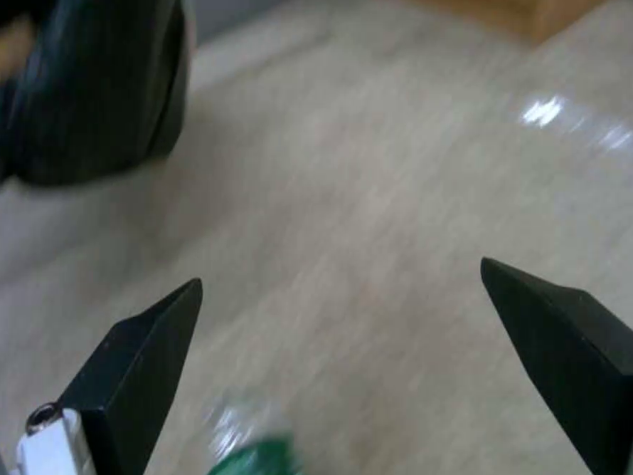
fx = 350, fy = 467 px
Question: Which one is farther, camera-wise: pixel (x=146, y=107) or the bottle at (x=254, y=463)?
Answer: pixel (x=146, y=107)

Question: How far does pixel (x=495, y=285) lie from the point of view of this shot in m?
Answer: 0.119m

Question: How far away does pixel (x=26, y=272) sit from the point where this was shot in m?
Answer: 0.379m

